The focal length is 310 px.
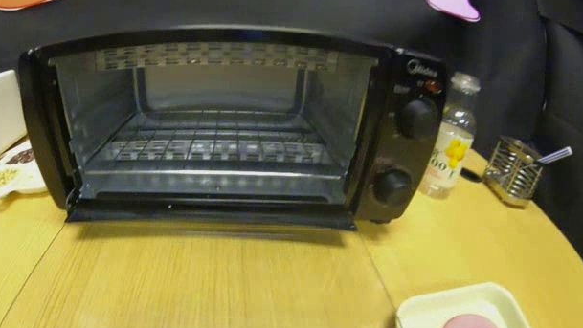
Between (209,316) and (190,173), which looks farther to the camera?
(190,173)

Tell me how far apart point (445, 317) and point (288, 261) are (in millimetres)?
144

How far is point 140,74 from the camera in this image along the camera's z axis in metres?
0.38

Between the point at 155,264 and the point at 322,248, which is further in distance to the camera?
the point at 322,248

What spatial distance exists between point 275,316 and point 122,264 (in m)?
0.13

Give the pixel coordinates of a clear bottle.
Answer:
[450,142]

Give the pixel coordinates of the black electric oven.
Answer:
[233,127]

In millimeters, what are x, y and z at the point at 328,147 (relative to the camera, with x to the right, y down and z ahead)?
(39, -20, 319)

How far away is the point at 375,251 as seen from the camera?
0.883 feet

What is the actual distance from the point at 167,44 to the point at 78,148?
136 millimetres

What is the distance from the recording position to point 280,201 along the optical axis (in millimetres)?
262

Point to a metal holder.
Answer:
[515,168]

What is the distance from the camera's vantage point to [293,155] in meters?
0.32

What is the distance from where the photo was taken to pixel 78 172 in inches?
8.94

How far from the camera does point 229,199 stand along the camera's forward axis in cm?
25.5

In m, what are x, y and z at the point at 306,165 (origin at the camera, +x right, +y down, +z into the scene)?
(0.015, 0.002, 0.300)

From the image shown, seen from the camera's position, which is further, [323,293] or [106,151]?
[106,151]

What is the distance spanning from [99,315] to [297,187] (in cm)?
20.4

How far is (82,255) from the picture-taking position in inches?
7.97

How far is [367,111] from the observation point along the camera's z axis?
0.23 metres

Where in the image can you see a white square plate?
[498, 310]
